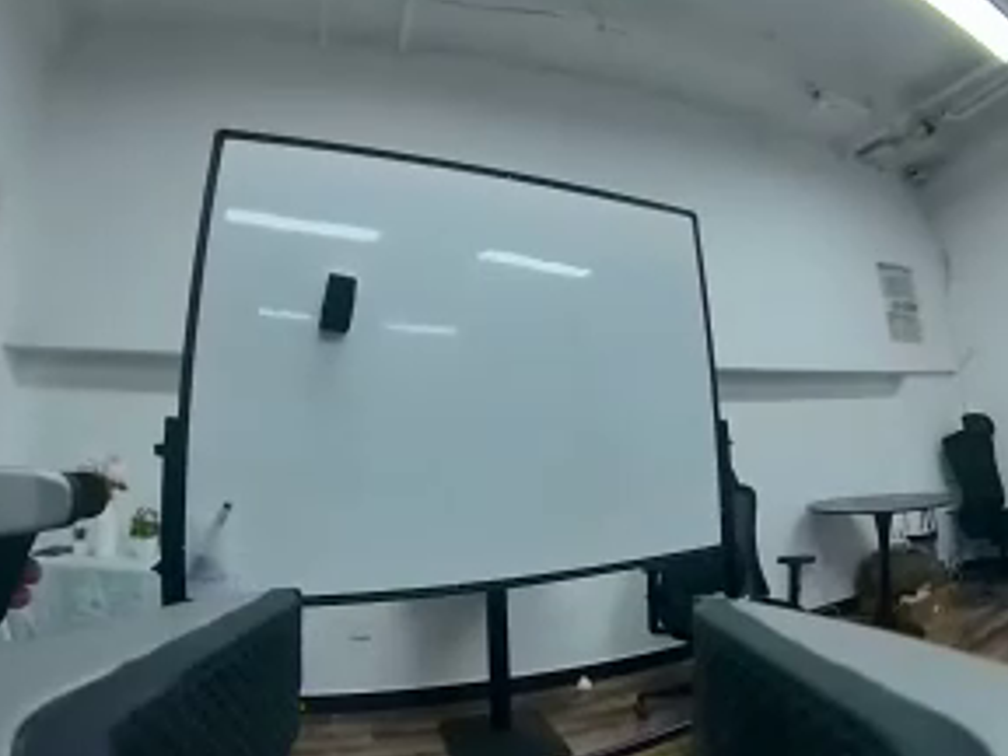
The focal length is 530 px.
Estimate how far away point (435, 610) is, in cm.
213.1
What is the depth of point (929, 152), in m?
3.242
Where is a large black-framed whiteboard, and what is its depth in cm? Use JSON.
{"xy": [453, 369], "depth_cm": 106.0}
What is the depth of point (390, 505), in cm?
95.6
